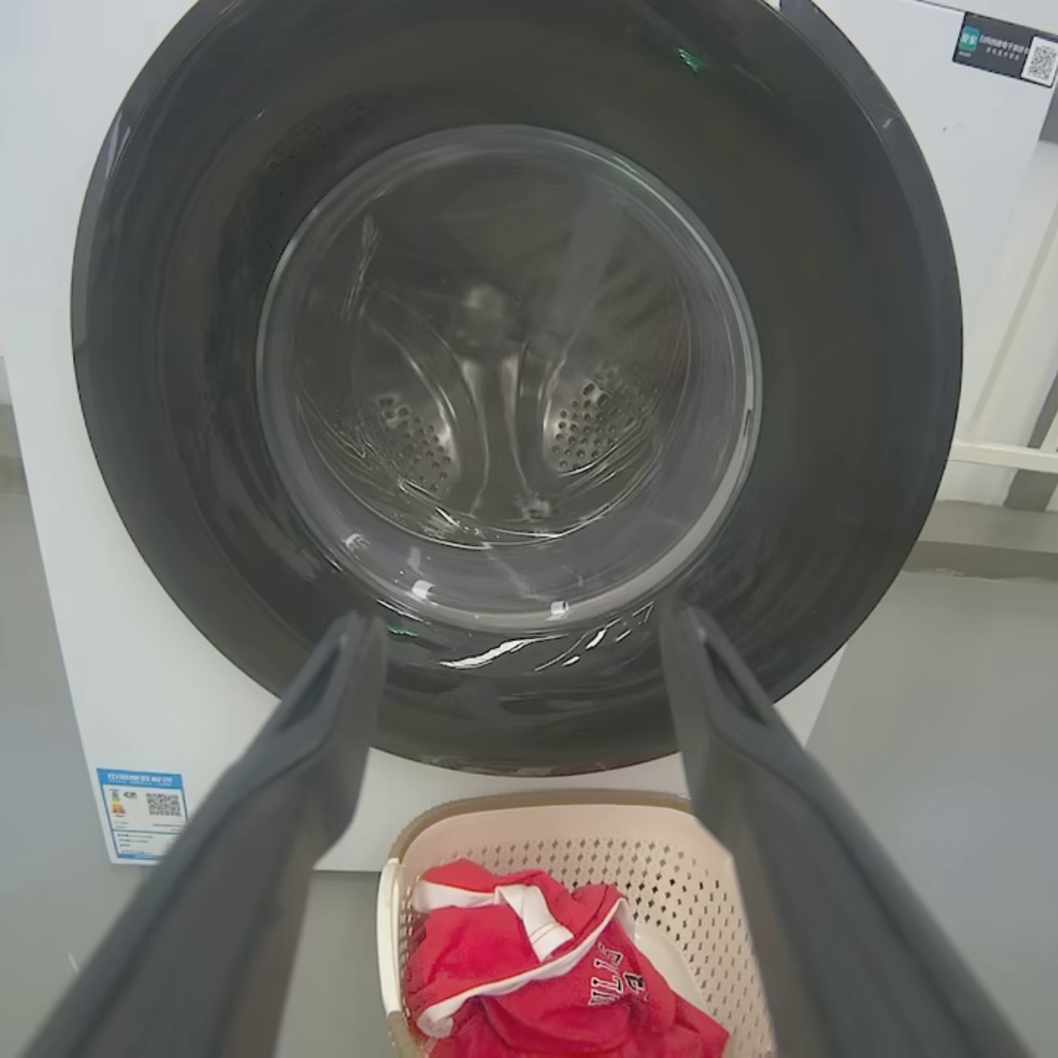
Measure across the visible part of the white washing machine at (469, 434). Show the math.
True size ~ 57.0 cm
Opposite edges: (19, 434), (949, 434)
Size in the image = 949 - 19 = 930 px
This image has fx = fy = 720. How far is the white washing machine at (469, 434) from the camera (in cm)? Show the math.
Distance = focal length * true size / size in the image = 720 * 57.0 / 930 = 44.1 cm
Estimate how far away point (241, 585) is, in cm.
48.4
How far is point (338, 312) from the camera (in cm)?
46.2
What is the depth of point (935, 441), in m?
0.391
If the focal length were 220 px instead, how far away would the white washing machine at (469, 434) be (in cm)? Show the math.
Distance = focal length * true size / size in the image = 220 * 57.0 / 930 = 13.5 cm
